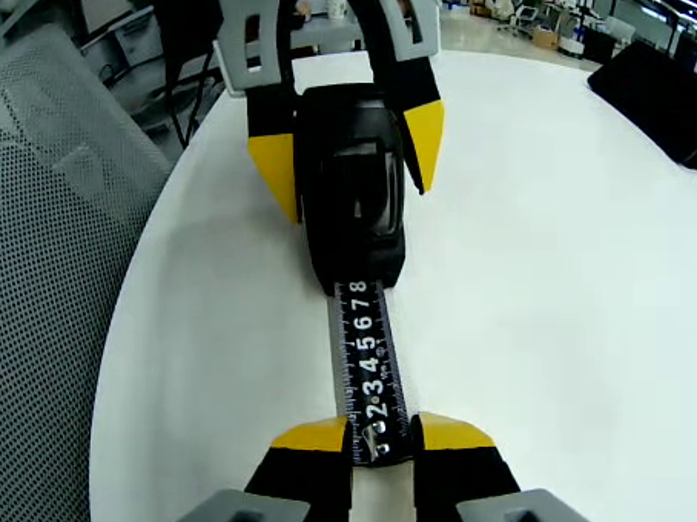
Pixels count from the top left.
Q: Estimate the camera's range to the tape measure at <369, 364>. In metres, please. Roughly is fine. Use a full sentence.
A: Relative to the camera, the tape measure at <369, 364> sits at a depth of 0.13 m.
